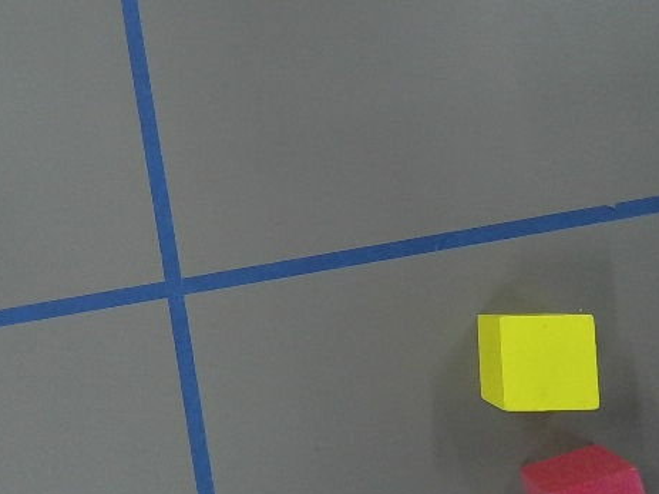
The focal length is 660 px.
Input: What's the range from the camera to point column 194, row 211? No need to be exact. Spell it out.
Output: Four hundred two millimetres.
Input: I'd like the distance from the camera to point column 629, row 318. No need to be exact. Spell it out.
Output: Four hundred one millimetres.
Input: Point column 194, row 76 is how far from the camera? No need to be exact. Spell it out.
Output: Four hundred six millimetres.
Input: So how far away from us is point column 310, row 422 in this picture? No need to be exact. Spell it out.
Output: Three hundred ninety-six millimetres.
